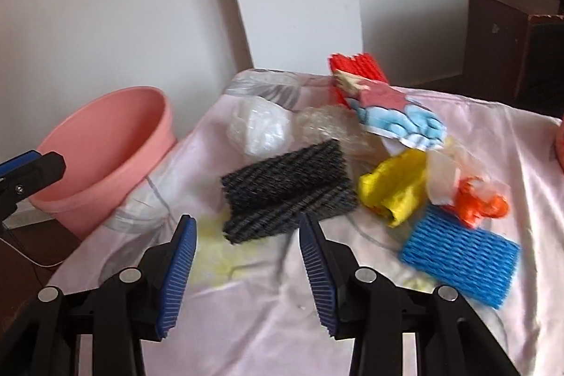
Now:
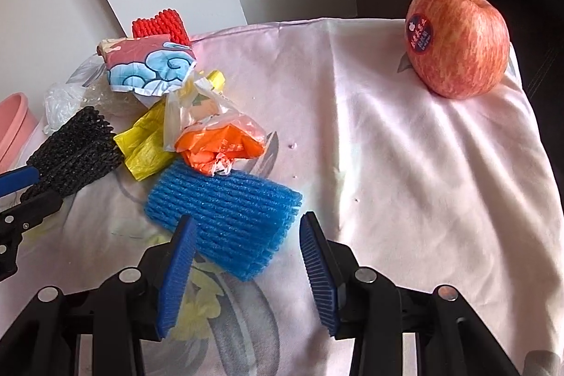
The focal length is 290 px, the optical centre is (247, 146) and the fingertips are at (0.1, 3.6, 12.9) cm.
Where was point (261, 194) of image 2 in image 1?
[499, 246]
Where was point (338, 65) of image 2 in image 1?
[519, 150]
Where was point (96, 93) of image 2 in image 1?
[322, 124]
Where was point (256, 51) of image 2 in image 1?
[452, 120]
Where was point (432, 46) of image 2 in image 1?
out of view
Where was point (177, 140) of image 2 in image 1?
[453, 196]
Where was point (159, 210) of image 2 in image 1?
[424, 256]
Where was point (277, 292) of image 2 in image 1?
[508, 317]
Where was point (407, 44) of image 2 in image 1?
[560, 143]
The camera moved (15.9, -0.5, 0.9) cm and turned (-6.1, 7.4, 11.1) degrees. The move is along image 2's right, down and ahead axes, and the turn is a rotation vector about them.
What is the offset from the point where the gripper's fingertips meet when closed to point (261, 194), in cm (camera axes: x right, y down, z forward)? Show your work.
Match in image 1: (499, 246)
Lens distortion: too large to triangulate
Depth: about 15.2 cm
Right of the camera = (x - centre x) * depth / focal length = (261 - 247) * 15.2 / 290 = 0.7 cm
Down from the camera = (y - centre y) * depth / focal length = (194 - 146) * 15.2 / 290 = 2.5 cm
From the fingertips = (right, down, depth) - fingertips = (0.7, 2.5, 15.2) - (0.1, 3.6, 12.9) = (0.6, -1.1, 2.3) cm
If I closed now, would that point be between the fingertips? no
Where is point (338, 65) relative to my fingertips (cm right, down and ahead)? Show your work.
Match in image 1: (519, 150)
Lens distortion: too large to triangulate
Depth: about 20.2 cm
Right of the camera: about 6.8 cm
Down from the camera: about -6.1 cm
From the fingertips = (right, down, depth) - fingertips = (6.8, -6.1, 20.2) - (0.1, 3.6, 12.9) = (6.7, -9.7, 7.3) cm
If I closed now, would that point be between the fingertips? no
